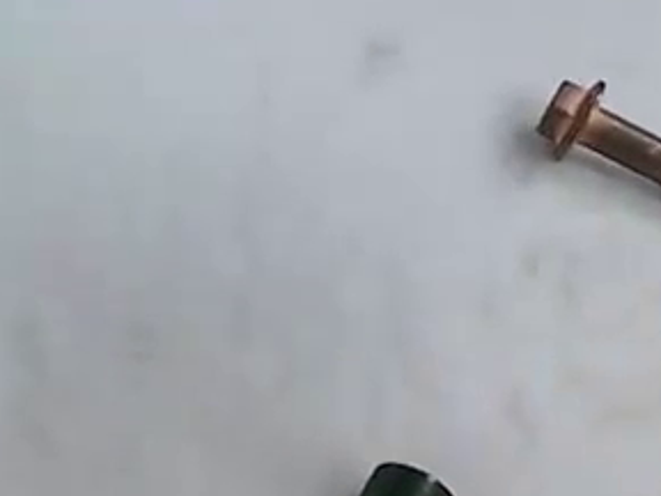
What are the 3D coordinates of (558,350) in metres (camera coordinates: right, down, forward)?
(0.047, 0.022, 0.221)

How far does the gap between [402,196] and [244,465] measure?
0.074 m

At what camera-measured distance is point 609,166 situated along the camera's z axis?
0.816ft

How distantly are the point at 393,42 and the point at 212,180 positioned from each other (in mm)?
61

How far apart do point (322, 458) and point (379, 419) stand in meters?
0.015

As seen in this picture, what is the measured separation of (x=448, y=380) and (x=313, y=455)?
0.109 ft

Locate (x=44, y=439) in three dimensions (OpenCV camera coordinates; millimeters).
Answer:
(-55, 37, 195)

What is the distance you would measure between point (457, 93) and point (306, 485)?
0.107 meters

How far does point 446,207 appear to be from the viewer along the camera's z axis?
23.7 centimetres

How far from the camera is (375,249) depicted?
0.229m

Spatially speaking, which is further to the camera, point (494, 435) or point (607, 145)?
point (607, 145)

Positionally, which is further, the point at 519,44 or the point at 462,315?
the point at 519,44

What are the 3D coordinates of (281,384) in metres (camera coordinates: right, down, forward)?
(-0.010, 0.028, 0.208)

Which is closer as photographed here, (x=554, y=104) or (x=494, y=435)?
(x=494, y=435)

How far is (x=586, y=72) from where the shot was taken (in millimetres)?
263

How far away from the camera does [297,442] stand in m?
0.202

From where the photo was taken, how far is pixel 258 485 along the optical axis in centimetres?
19.6

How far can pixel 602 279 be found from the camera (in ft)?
0.760

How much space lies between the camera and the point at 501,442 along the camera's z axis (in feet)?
0.681

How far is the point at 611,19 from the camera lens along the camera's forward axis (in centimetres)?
27.4

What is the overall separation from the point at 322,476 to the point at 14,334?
0.226 feet
